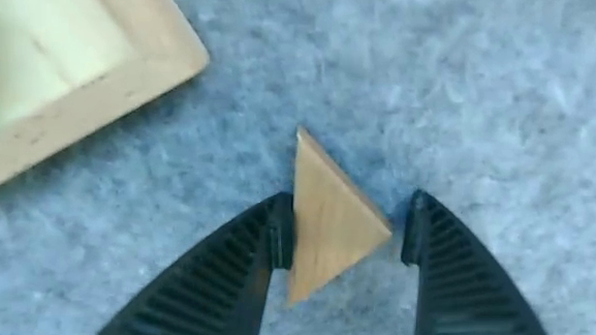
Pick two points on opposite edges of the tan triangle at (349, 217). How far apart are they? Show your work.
Physical span ≈ 2.2 cm
Opposite edges: (295, 215), (386, 220)
Span in the image = sqrt((386 - 295)^2 + (220 - 215)^2) = 91 px
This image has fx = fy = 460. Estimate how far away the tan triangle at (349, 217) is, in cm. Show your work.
Depth = focal length * physical span / span in the image = 460 * 2.2 / 91 = 11.1 cm
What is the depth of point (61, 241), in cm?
12.2
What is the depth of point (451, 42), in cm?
10.1
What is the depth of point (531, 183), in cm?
11.7
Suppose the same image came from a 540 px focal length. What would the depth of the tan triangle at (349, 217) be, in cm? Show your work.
Depth = focal length * physical span / span in the image = 540 * 2.2 / 91 = 13.1 cm
